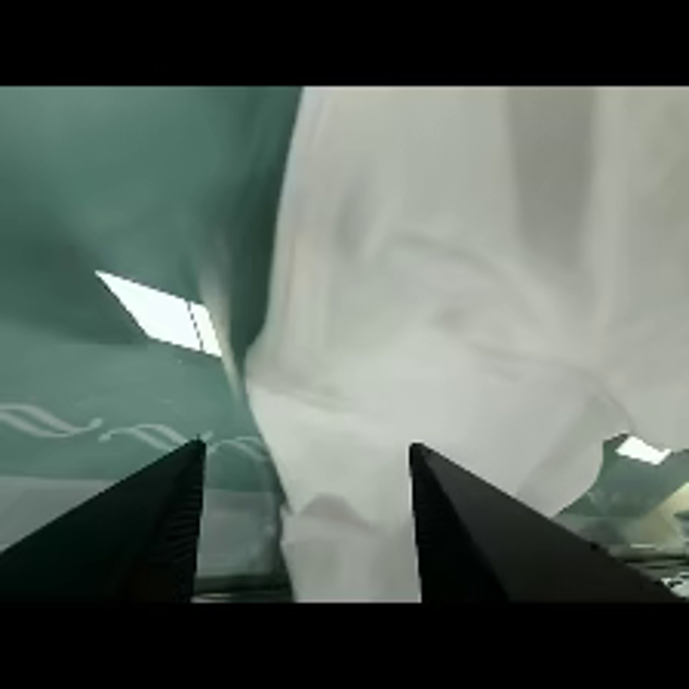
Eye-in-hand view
### Out of point (287, 130) and point (35, 139), which one is the farther away?
point (287, 130)

### Estimate how far point (493, 130) lies from point (287, 130) in the physical scene.
5.6 cm

### How far does point (41, 336) lie from the point of view of this shot?
15.5 cm

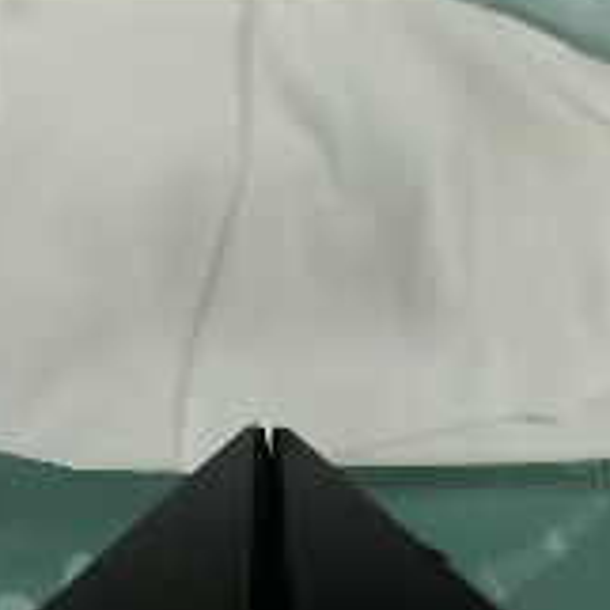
### Out of point (39, 145) and point (513, 339), which one is the farther away?
point (513, 339)

### Estimate how far point (380, 289) lies from point (414, 308) in the physical scene.
1.7 cm

### How far does point (384, 134) lie from the point of view of this shot?
31.0 cm

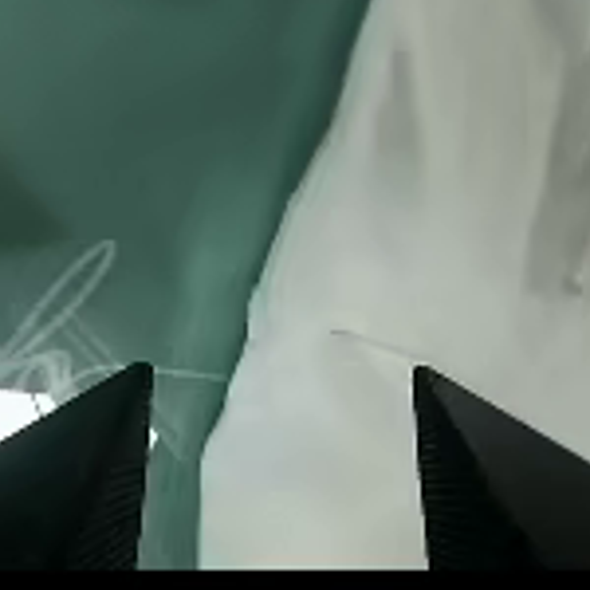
### Out of point (375, 544) and point (190, 379), which one is the farther away?
point (375, 544)

### Estimate how far point (375, 544) lies from point (190, 379) in the physical scene.
13.4 cm

### How far does point (584, 143) lie from the point of view of this shot?
27.7 cm

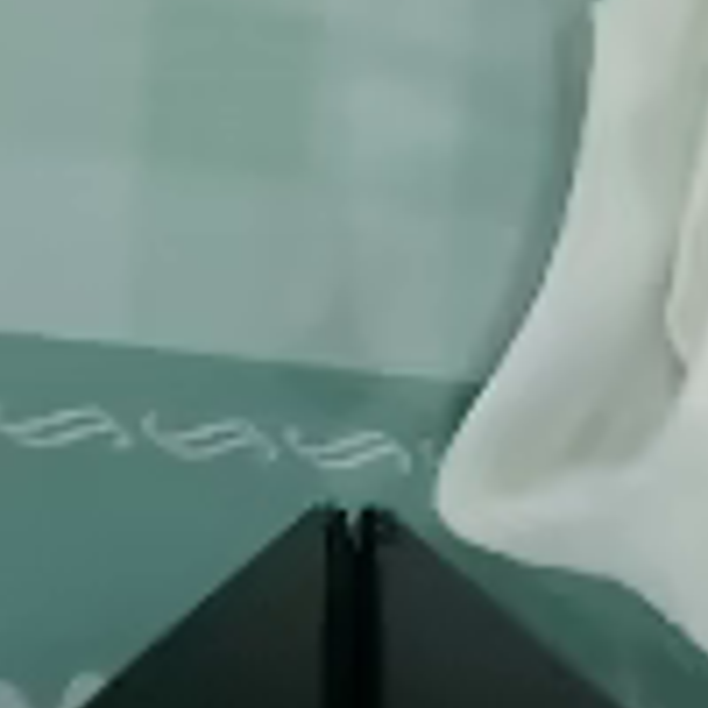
### Estimate how far point (442, 187) lies from point (215, 251) in the physical scene.
5.8 cm

### How far does point (244, 414) lie from the point of view of this shot?
37.4 cm

